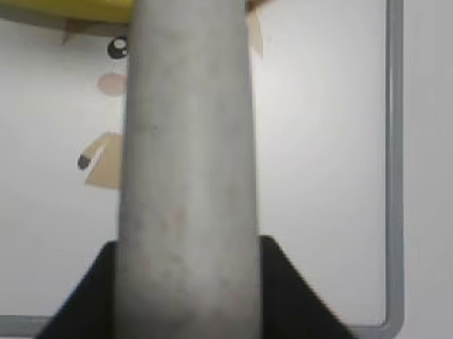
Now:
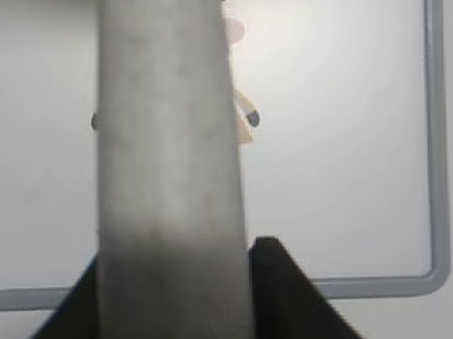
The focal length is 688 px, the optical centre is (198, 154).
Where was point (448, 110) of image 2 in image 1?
[403, 180]
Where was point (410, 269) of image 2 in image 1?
[366, 319]
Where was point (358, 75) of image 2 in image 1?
[324, 142]
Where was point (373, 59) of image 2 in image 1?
[339, 129]
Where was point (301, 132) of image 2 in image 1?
[270, 190]
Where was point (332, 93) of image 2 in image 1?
[300, 156]
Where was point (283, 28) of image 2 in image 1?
[260, 94]
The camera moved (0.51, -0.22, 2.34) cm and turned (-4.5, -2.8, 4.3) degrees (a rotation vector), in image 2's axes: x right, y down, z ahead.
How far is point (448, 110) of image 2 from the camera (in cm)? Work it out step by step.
Same point in image 1: (403, 180)
Lens distortion: small
Without the rotation = (403, 180) rotated by (4.5, 2.8, -4.3) degrees = (440, 109)
Parallax in x = 440 − 448 = -8 px, too small to triangulate
Estimated depth ≈ 28.4 cm
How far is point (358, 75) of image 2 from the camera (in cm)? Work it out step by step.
Same point in image 1: (324, 142)
Lens distortion: small
Without the rotation = (324, 142) rotated by (4.5, 2.8, -4.3) degrees = (356, 77)
Parallax in x = 356 − 358 = -2 px, too small to triangulate
Estimated depth ≈ 28.1 cm
